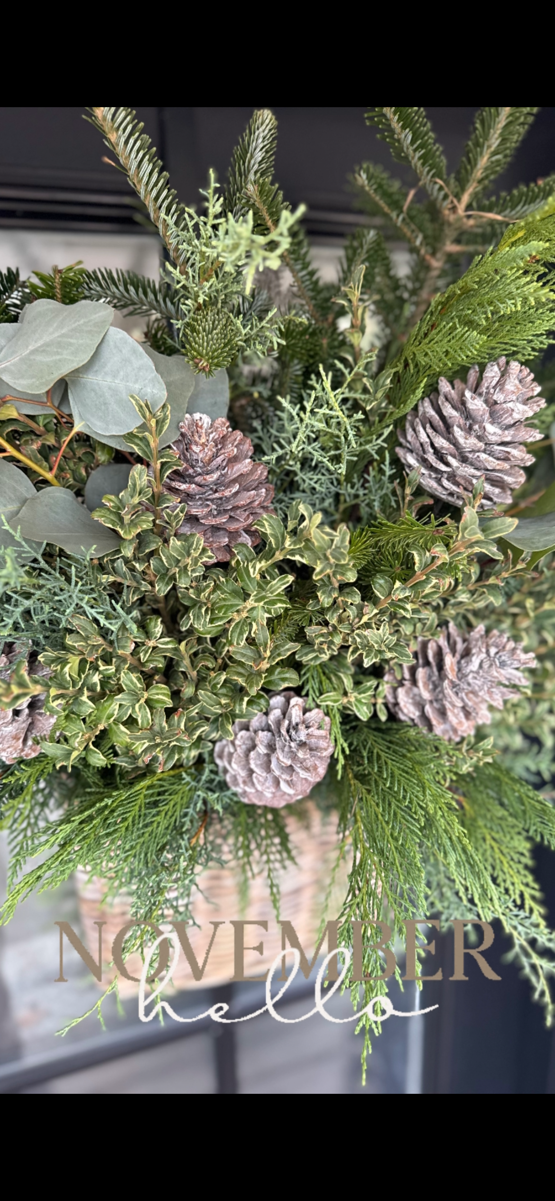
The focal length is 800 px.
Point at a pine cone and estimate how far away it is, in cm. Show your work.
Pixel: (474, 434)
Edges: (423, 486), (531, 373)
Apparent span = √((531 − 423)² + (486 − 373)²) = 156 px
Real span ≈ 7.7 cm
Depth = focal length × real span ÷ apparent span = 800 × 7.7 ÷ 156 = 39.5 cm
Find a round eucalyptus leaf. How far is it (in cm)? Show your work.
Pixel: (114, 384)
Edges: (96, 435), (134, 339)
Apparent span = √((134 − 96)² + (435 − 339)²) = 103 px
Real span ≈ 4.8 cm
Depth = focal length × real span ÷ apparent span = 800 × 4.8 ÷ 103 = 37.3 cm
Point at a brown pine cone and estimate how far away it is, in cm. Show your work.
Pixel: (458, 681)
Edges: (391, 710), (531, 653)
Apparent span = √((531 − 391)² + (710 − 653)²) = 151 px
Real span ≈ 8.6 cm
Depth = focal length × real span ÷ apparent span = 800 × 8.6 ÷ 151 = 45.6 cm
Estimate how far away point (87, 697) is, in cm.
38.3
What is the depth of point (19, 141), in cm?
48.9
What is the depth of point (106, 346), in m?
0.377
